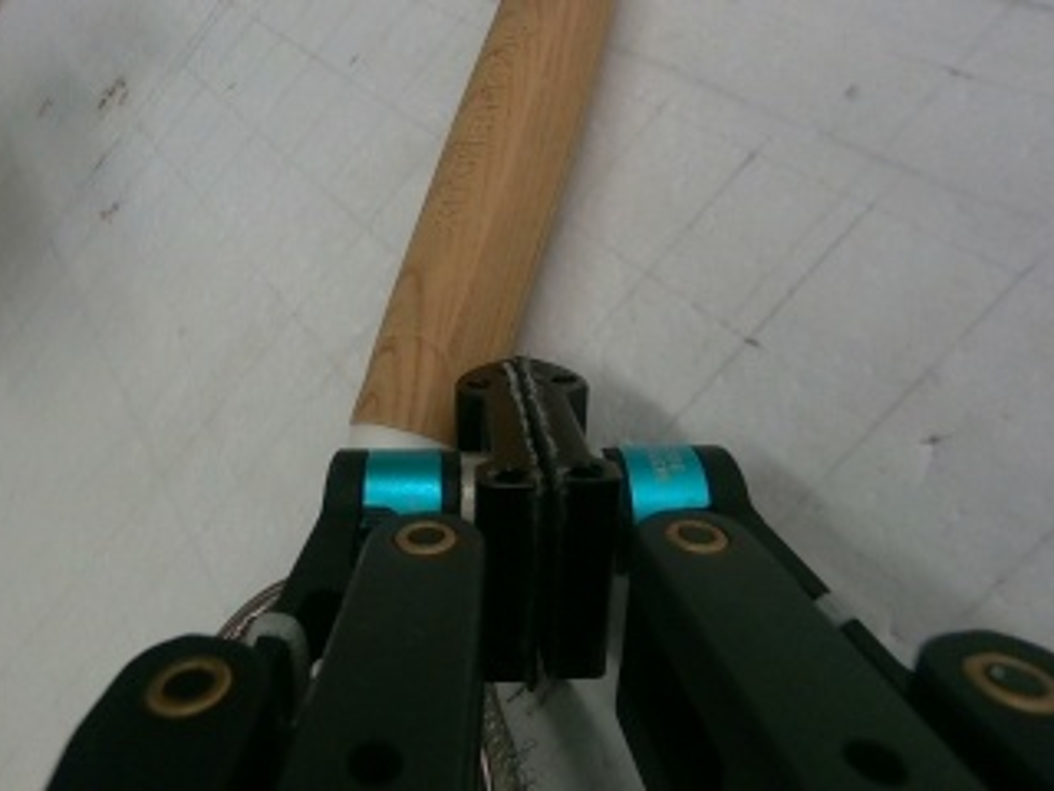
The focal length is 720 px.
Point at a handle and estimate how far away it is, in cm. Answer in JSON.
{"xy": [485, 199], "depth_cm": 11.5}
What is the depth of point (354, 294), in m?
0.143
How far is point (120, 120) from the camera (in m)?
0.233
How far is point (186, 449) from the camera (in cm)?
15.6
